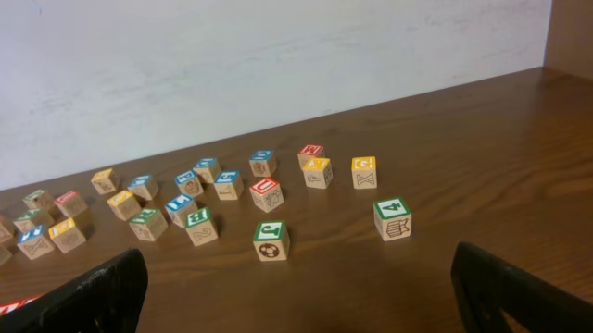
so is the pale pineapple block at (229, 188) left of the tool tip or what
True or false?
true
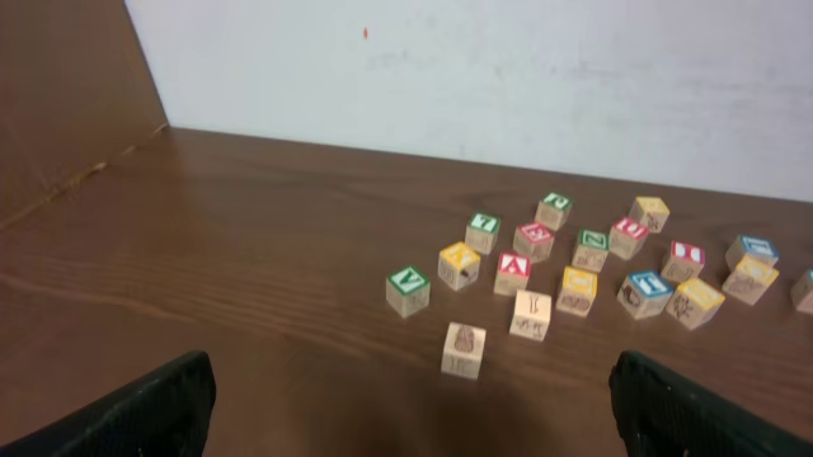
so is the wooden block at (695, 302) left of the tool tip or what
True or false?
false
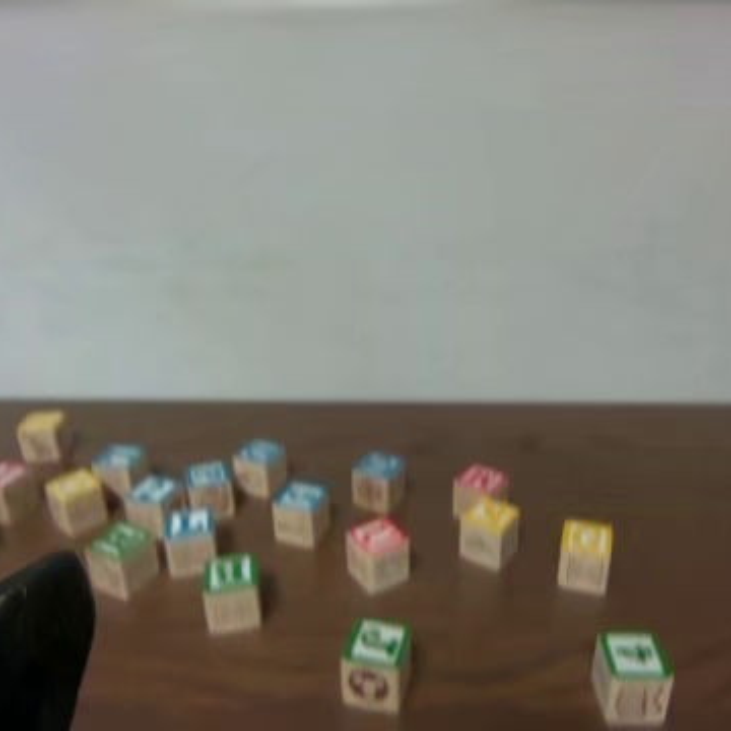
so is the wooden block at (378, 549) left of the tool tip or what
True or false?
true
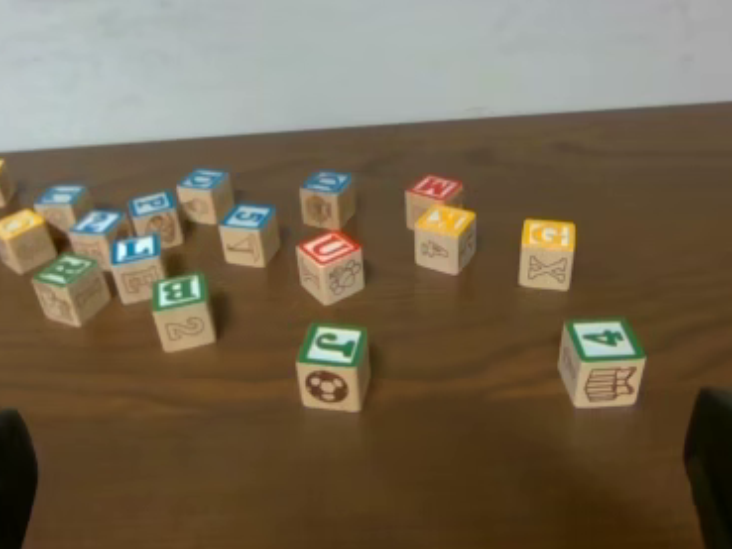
so is the pale pineapple block at (207, 199) left of the tool tip or what
True or false?
true
